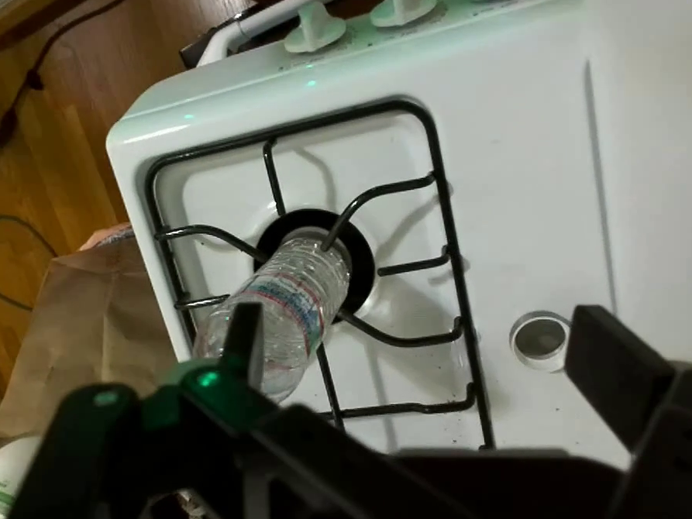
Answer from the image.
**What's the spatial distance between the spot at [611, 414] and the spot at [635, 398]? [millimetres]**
approx. 10 mm

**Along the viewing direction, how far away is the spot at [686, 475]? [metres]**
approx. 0.085 m

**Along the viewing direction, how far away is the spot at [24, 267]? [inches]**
approx. 64.9 in

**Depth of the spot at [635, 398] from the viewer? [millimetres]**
approx. 133 mm

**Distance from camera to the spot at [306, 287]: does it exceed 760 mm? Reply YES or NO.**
NO

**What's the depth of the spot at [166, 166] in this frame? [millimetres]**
approx. 454 mm

